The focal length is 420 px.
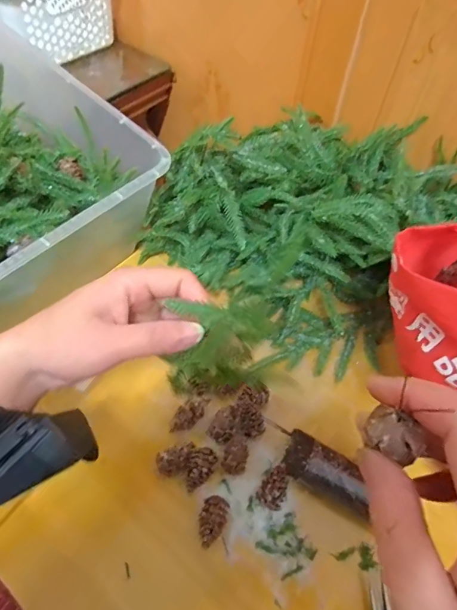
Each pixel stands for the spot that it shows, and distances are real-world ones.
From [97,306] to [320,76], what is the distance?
1.597 ft

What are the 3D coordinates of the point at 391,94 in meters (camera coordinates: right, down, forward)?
(0.199, -0.257, 0.511)

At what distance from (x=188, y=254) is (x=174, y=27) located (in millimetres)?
475

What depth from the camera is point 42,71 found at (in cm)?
49.2

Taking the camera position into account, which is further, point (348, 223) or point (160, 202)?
point (160, 202)

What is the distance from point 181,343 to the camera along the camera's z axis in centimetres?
23.5

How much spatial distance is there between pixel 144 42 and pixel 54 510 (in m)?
0.75

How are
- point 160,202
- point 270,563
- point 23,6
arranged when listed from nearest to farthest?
point 270,563, point 160,202, point 23,6

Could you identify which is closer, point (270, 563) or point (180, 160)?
point (270, 563)

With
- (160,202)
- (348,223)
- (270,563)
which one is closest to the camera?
(270,563)

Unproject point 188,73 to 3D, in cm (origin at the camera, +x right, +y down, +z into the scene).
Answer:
(-6.9, -40.0, 72.5)

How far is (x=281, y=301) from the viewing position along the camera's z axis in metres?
0.46

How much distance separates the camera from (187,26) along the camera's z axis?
679 millimetres

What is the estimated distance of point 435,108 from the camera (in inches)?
19.38

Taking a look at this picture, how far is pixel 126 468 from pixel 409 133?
0.50 meters

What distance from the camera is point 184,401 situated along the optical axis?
1.259 feet

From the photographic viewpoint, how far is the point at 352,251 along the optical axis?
1.390 feet

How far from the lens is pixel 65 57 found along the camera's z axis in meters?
0.69

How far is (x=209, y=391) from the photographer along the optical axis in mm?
394

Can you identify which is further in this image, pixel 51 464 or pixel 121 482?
pixel 121 482

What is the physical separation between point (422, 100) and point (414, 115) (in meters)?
0.02

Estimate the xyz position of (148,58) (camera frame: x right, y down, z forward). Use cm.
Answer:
(-14.0, -43.0, 72.9)

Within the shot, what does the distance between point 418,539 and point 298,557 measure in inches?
9.06
